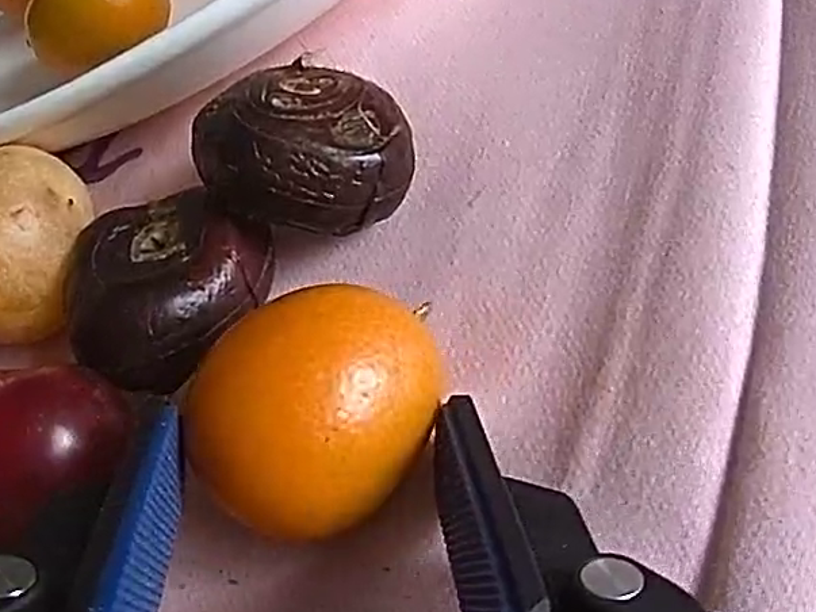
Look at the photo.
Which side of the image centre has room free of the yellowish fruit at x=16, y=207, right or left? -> right
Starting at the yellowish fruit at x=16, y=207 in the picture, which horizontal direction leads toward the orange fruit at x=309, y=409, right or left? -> right
